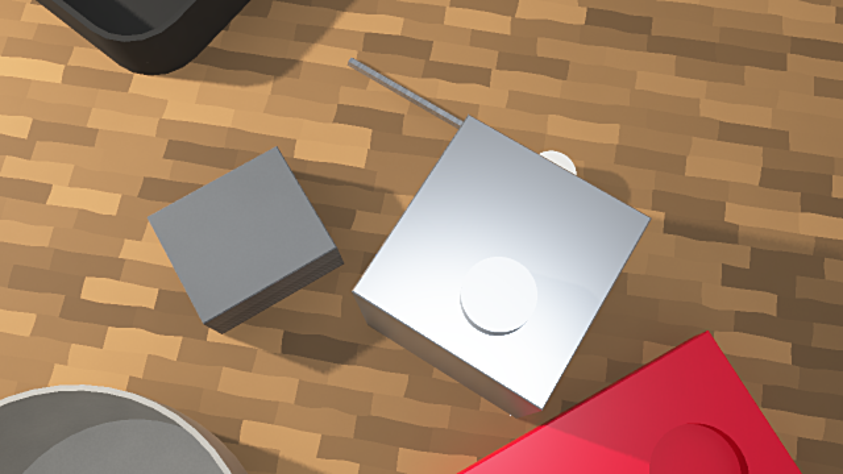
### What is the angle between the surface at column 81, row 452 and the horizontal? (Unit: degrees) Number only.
0

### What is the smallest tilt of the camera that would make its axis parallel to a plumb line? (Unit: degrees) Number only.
15

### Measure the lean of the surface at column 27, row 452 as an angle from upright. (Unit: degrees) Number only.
12

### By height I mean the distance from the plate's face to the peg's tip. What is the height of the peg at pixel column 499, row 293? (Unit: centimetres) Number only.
0.9

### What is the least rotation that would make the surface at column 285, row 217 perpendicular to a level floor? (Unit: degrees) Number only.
90

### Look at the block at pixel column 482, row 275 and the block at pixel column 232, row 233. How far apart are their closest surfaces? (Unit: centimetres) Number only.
2.1

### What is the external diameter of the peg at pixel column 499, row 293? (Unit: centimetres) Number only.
2.2

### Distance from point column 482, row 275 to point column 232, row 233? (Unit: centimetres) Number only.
10.1

